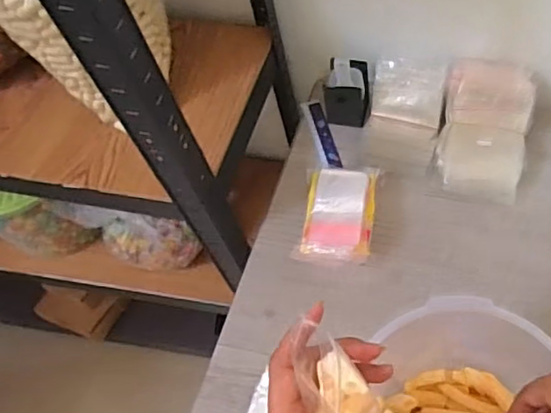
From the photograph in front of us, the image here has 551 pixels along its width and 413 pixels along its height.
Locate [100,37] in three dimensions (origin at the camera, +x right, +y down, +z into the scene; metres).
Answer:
(-0.132, -0.136, 0.488)

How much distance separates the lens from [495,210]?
68.9 centimetres

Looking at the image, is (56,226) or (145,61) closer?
(145,61)

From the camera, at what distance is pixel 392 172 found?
29.68 inches

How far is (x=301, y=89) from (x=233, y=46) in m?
0.134

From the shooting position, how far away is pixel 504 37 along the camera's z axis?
71.5 cm

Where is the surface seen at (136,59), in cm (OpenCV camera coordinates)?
(-11.2, -12.8, 51.8)

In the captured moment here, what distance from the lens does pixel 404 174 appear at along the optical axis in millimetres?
748

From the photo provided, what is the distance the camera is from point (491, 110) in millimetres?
717

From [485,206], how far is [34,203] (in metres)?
0.690

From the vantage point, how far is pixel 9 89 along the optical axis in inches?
32.97

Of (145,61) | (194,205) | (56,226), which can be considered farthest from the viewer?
(56,226)

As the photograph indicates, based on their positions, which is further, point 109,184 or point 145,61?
point 109,184

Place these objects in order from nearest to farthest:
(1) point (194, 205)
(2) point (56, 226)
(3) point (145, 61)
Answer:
(3) point (145, 61), (1) point (194, 205), (2) point (56, 226)

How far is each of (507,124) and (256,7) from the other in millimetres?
377

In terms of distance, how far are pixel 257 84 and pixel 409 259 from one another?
307 mm

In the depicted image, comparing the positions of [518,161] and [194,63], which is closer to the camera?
[518,161]

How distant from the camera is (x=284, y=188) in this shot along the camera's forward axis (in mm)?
791

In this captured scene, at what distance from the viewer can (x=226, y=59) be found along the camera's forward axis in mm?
809

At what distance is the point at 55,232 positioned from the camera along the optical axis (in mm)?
1029

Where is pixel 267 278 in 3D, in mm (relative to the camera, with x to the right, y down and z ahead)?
(-3, 90, 740)

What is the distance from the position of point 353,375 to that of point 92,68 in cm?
33.4

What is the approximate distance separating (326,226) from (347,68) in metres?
0.203
